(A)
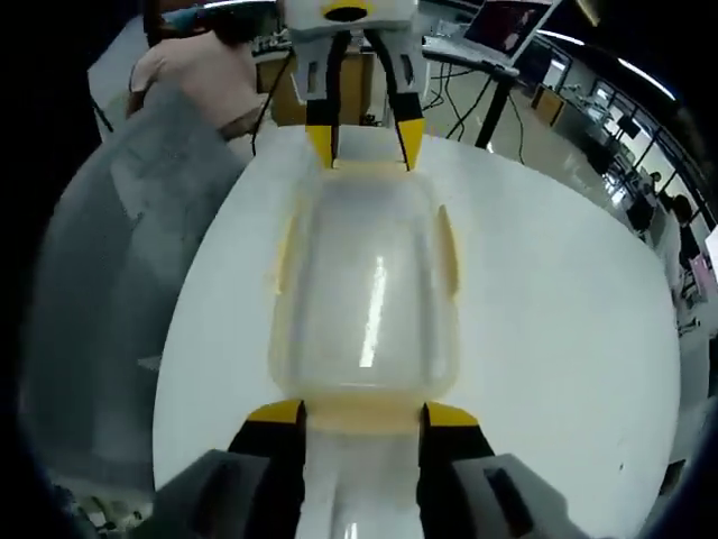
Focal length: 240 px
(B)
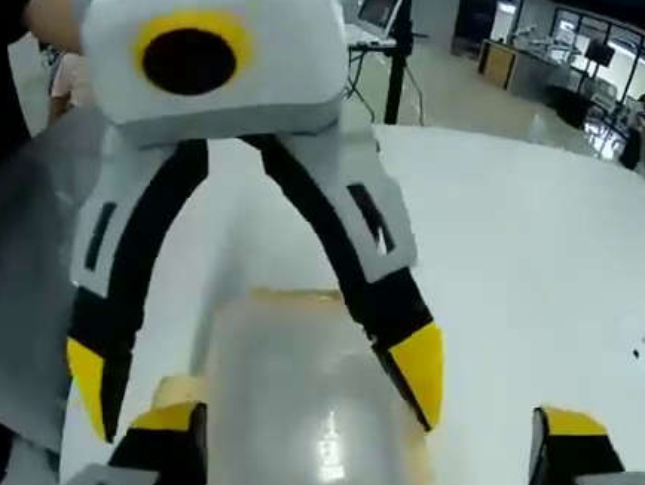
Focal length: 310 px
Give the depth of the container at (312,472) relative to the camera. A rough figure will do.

17 cm.

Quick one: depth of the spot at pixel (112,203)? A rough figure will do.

9 cm.

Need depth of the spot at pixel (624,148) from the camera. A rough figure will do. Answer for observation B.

232 cm.

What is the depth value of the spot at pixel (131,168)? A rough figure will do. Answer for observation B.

9 cm.

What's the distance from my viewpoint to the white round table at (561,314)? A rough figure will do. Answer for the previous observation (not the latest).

19 cm.

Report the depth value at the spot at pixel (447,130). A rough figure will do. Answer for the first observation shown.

158 cm.

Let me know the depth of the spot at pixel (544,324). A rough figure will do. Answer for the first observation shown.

18 cm.

